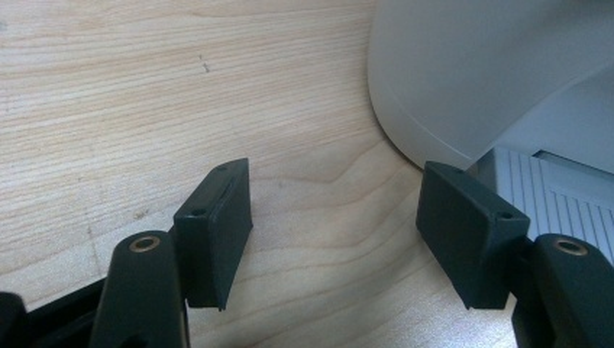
need distance pixel 464,187 to pixel 61,244
In millimeters, please. Roughly is fine. Answer in a sentence. -> The 3D distance between pixel 464,187 and pixel 61,244 comes to 117 millimeters.
does pixel 464,187 exceed 180 millimeters in distance from the camera -> Nope.
Estimate the distance from the camera to pixel 417,152. In millimeters, please. Roughly is fine. Answer in a sentence. -> Seen from the camera, pixel 417,152 lies at a depth of 117 millimeters.
Do you think pixel 595,122 or pixel 226,29 is closer to the camera? Answer in a sentence. -> Between pixel 226,29 and pixel 595,122, the nearer to the camera turns out to be pixel 595,122.
does pixel 61,244 sit further than 230 millimeters away from the lens -> Nope.
Let me know the depth of pixel 436,23. In millimeters, please. Roughly is fine. Answer in a sentence. -> Along the camera's viewing axis, pixel 436,23 is 91 millimeters out.
camera to pixel 338,279 distance pls
In millimeters, please. Roughly is fine. Answer in a sentence. -> From the viewpoint of this photo, pixel 338,279 is 101 millimeters away.
